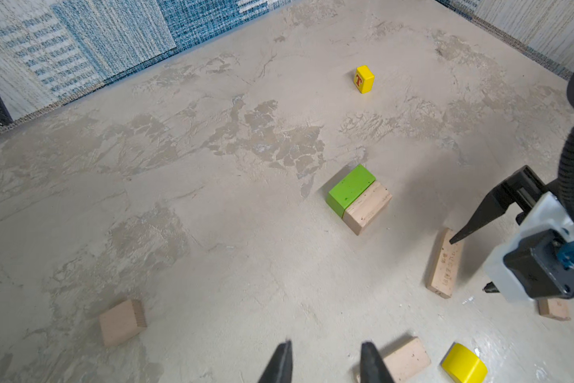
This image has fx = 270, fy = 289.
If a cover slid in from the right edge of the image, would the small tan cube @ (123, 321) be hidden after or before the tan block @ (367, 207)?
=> after
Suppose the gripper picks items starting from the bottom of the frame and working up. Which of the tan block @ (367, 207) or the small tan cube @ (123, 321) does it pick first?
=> the small tan cube
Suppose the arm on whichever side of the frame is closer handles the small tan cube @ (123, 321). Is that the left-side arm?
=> yes
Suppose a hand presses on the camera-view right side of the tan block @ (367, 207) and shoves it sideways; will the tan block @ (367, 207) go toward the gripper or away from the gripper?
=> toward the gripper
